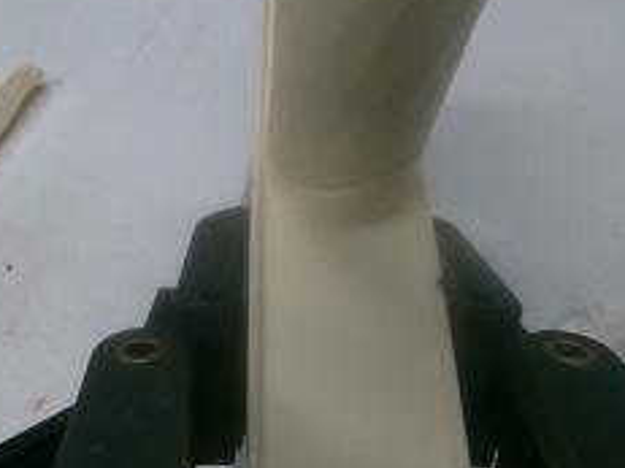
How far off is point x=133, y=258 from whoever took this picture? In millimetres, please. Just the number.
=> 199
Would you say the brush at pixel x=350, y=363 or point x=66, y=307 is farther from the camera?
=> point x=66, y=307
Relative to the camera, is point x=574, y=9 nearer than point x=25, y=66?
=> Yes
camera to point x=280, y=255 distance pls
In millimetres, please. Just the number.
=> 88
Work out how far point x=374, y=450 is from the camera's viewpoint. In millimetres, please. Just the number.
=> 70
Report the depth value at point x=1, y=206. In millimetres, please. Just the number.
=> 236
